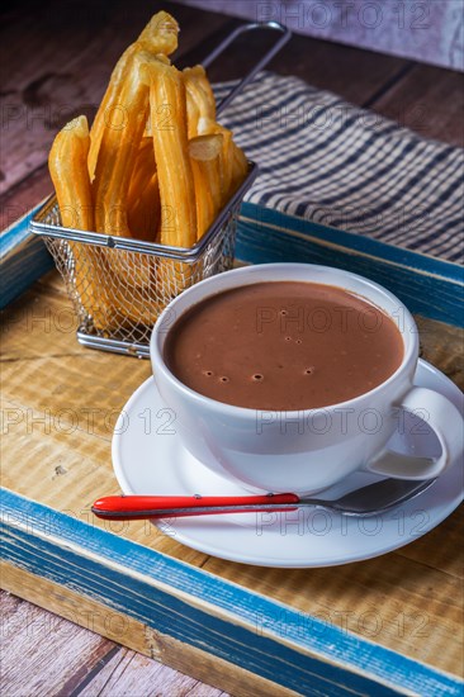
- Do you know how wide the fried churro bundle at column 143, row 179 is, in inches?
= 3
- what length is the cup rim
(in inches)
= 4
- What distance separates the cup rim at column 292, row 412 from the wire mesh basket at column 138, row 265, in inches?
= 6
- I'd like the real length of the fried churro bundle at column 143, row 179, please. (in inches)
= 6
